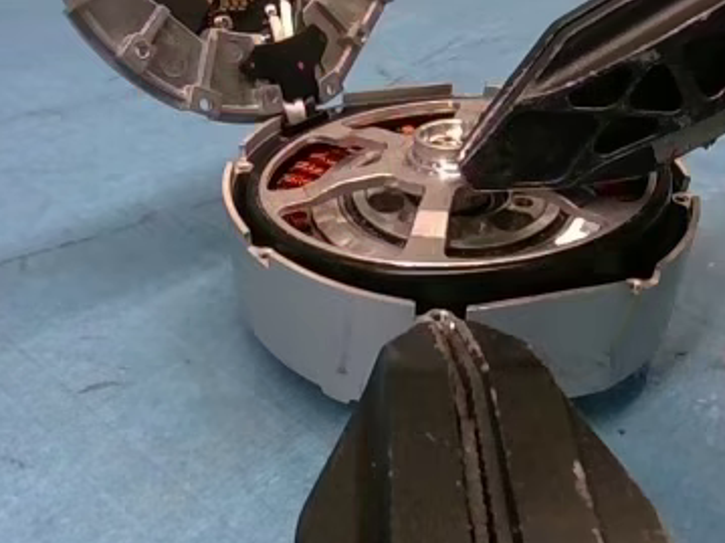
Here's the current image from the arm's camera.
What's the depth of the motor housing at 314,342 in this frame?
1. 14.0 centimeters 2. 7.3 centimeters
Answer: 1
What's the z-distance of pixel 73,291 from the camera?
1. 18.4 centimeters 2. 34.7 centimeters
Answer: 1
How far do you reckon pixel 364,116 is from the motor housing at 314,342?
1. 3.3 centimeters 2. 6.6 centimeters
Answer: 2
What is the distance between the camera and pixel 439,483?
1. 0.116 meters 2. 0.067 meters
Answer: 2
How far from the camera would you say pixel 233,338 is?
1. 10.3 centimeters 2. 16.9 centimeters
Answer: 2
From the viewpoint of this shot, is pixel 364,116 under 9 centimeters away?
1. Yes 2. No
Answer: 2
